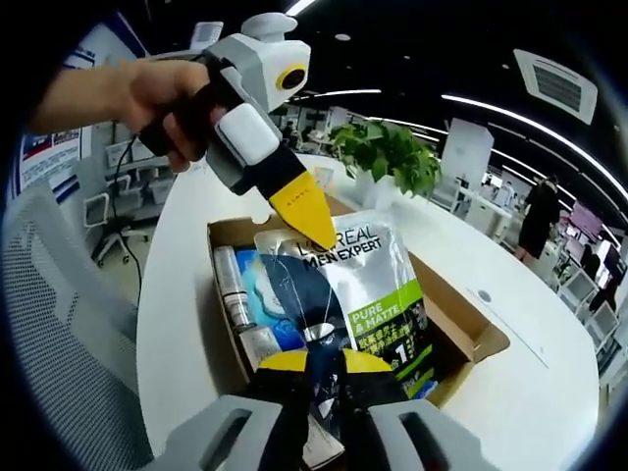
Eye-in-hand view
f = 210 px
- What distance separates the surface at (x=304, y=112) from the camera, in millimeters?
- 5251 mm.
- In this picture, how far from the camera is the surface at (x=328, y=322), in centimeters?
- 11.5 cm.
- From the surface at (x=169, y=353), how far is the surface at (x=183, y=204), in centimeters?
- 44.7 cm.
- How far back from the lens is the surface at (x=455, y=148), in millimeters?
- 4046 mm.
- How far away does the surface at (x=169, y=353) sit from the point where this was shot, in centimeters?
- 16.2 cm.
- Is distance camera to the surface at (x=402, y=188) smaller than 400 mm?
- No.
